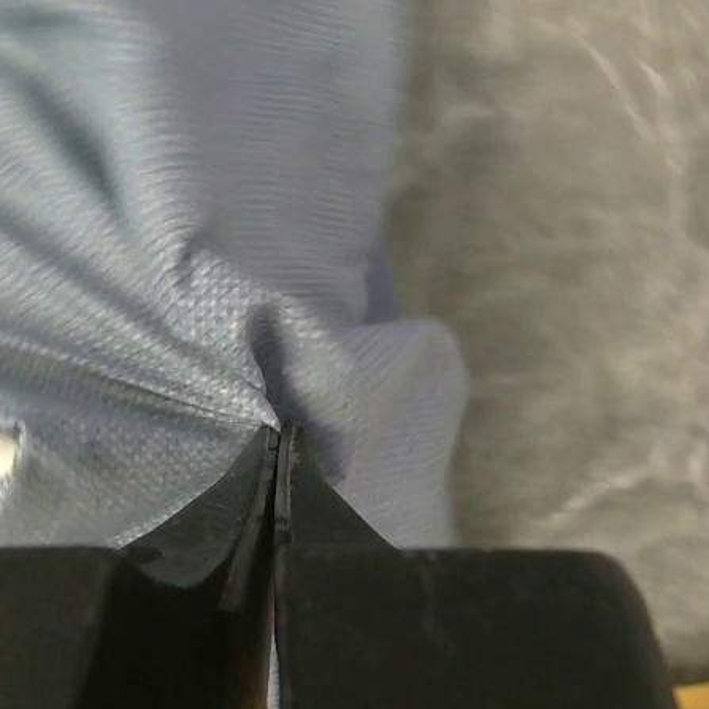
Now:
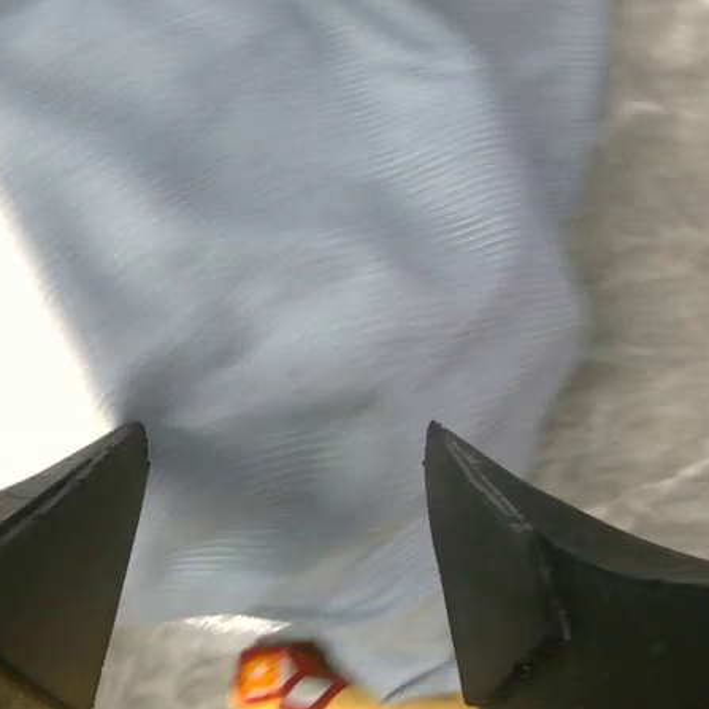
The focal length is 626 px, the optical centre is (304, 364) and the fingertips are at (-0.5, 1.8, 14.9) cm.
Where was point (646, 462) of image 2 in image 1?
[531, 498]
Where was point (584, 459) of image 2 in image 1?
[470, 502]
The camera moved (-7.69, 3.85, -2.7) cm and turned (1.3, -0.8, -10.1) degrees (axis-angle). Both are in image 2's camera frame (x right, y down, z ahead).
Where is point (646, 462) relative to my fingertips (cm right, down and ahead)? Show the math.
Match in image 1: (531, 498)
Lens distortion: small
Without the rotation = (531, 498) rotated by (-1.3, 0.8, 10.1) degrees = (514, 553)
Parallax in x = 514 - 646 = -132 px
Pixels from centre = 514 - 304 = 210 px
Depth = (focal length × move right - pixels from centre × move ahead) / parallax = (626 × (-7.69) - 210 × (-2.7)) / (-132) = (-4813.94 - (-567)) / (-132) = -4246.94 / (-132) = 32.2 cm
Right of the camera ≈ 17.8 cm
Down from the camera ≈ 5.1 cm
From the fingertips = (right, down, depth) - fingertips = (17.8, 5.1, 32.2) - (-0.5, 1.8, 14.9) = (18.3, 3.3, 17.3) cm
Between the fingers? no
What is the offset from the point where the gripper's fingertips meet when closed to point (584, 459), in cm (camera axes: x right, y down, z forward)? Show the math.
Match in image 1: (470, 502)
Lens distortion: small
Without the rotation = (470, 502) rotated by (-1.3, 0.8, 10.1) degrees = (452, 545)
Parallax in x = 452 - 584 = -132 px
Pixels from centre = 452 - 304 = 148 px
Depth = (focal length × move right - pixels from centre × move ahead) / parallax = (626 × (-7.69) - 148 × (-2.7)) / (-132) = (-4813.94 - (-399.6)) / (-132) = -4414.34 / (-132) = 33.4 cm
Right of the camera ≈ 15.1 cm
Down from the camera ≈ 5.1 cm
From the fingertips = (right, down, depth) - fingertips = (15.1, 5.1, 33.4) - (-0.5, 1.8, 14.9) = (15.6, 3.3, 18.5) cm
Between the fingers? no
